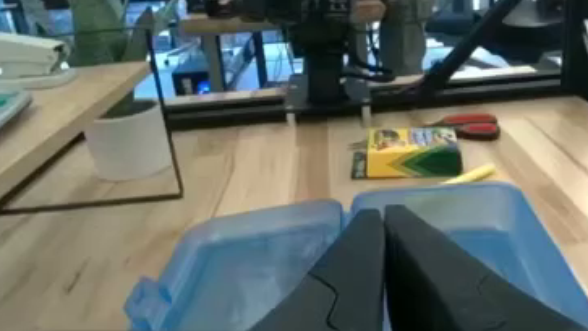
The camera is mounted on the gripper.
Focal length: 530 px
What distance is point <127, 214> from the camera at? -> It's about 54.5 cm away.
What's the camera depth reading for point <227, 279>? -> Close to 42.2 cm.
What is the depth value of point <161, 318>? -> About 37.9 cm.
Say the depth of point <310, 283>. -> It's roughly 7.2 cm from the lens.
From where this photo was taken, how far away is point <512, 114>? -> It's about 69.1 cm away.
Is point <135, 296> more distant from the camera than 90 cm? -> No.
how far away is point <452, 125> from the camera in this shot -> About 65.6 cm from the camera.
